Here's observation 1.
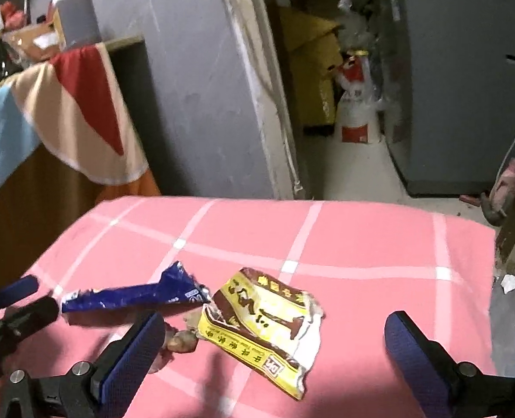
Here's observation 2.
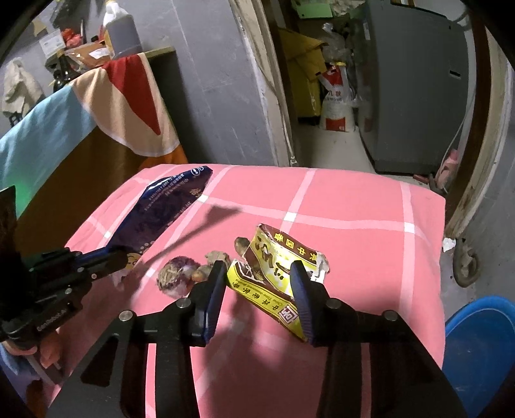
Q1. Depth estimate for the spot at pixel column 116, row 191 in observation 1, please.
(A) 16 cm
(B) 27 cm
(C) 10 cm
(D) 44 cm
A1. (D) 44 cm

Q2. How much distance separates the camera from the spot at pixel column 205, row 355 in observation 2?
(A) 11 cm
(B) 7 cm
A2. (A) 11 cm

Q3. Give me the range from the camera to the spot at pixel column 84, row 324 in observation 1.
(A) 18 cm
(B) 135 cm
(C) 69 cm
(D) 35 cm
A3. (A) 18 cm

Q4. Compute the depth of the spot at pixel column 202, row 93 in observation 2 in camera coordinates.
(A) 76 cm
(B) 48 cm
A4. (B) 48 cm

